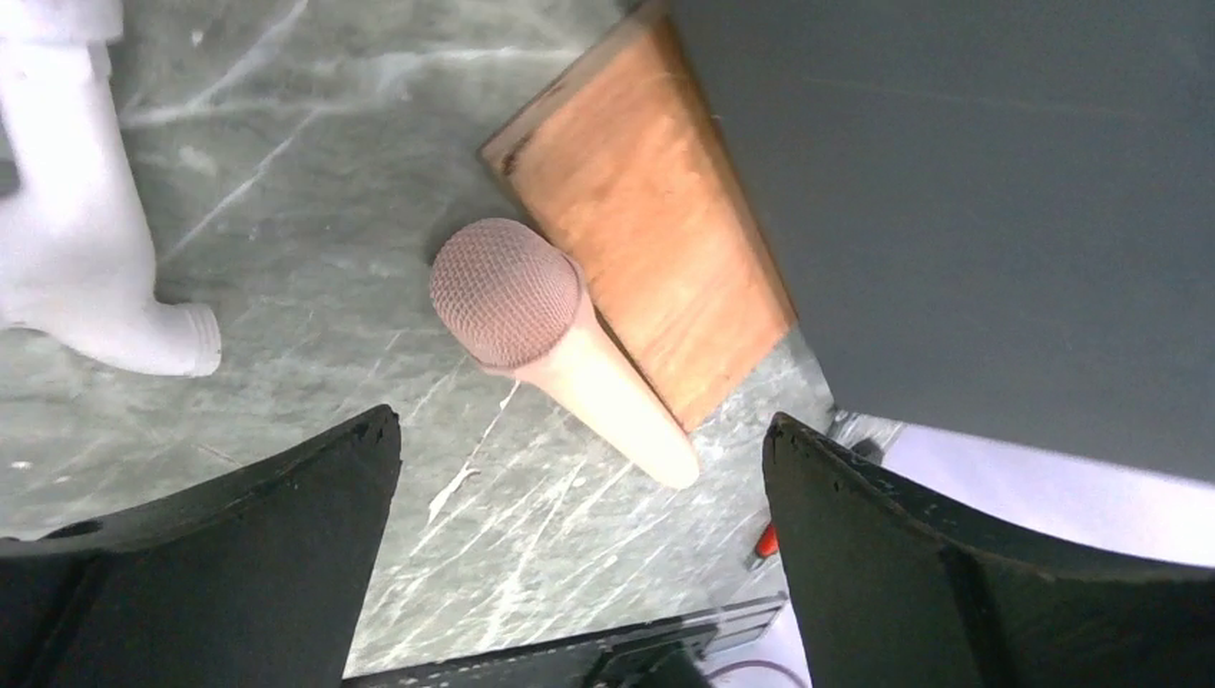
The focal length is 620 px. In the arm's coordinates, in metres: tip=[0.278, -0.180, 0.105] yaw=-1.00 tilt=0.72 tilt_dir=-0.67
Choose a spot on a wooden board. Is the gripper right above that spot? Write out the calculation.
Wooden board: at (605, 156)
Going straight down, the gripper lands at: (448, 299)
Error right in the picture ≈ 0.073 m
Error up in the picture ≈ 0.023 m
Picture right, in the arm's axes = (cos(yaw), sin(yaw)) = (cos(-1.00), sin(-1.00)) = (0.540, -0.841)
Picture up, in the arm's axes = (-sin(yaw), cos(yaw)) = (0.841, 0.540)
Move = error right * picture right + error up * picture up = 0.073 * (0.540, -0.841) + 0.023 * (0.841, 0.540) = (0.059, -0.049) m
Goal = tip + move = (0.278, -0.180) + (0.059, -0.049) = (0.337, -0.229) m
Length of the move = sqrt(0.059^2 + (-0.049)^2) = 0.077 m
Lined up (within 0.02 m)? 0.077 >= 0.02, so no
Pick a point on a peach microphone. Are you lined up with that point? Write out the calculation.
Peach microphone: at (507, 285)
Going straight down, the gripper lands at: (448, 299)
Error right in the picture ≈ 0.014 m
Error up in the picture ≈ 0.005 m
Picture right, in the arm's axes = (cos(yaw), sin(yaw)) = (cos(-1.00), sin(-1.00)) = (0.540, -0.841)
Picture up, in the arm's axes = (-sin(yaw), cos(yaw)) = (0.841, 0.540)
Move = error right * picture right + error up * picture up = 0.014 * (0.540, -0.841) + 0.005 * (0.841, 0.540) = (0.012, -0.009) m
Goal = tip + move = (0.278, -0.180) + (0.012, -0.009) = (0.290, -0.189) m
Length of the move = sqrt(0.012^2 + (-0.009)^2) = 0.015 m
Lined up (within 0.02 m)? 0.015 < 0.02, so yes
